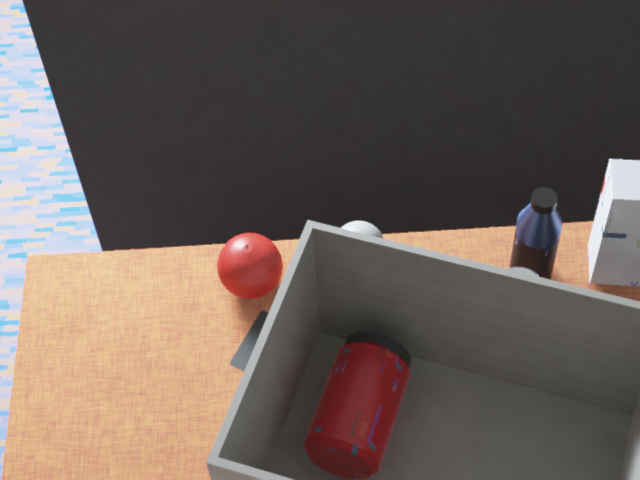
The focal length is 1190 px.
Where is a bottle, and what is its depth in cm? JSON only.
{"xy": [537, 234], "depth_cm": 139.7}
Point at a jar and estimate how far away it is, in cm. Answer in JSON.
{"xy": [359, 406], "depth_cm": 130.6}
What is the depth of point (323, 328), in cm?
145.5
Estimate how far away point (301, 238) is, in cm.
128.2
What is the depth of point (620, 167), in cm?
138.2
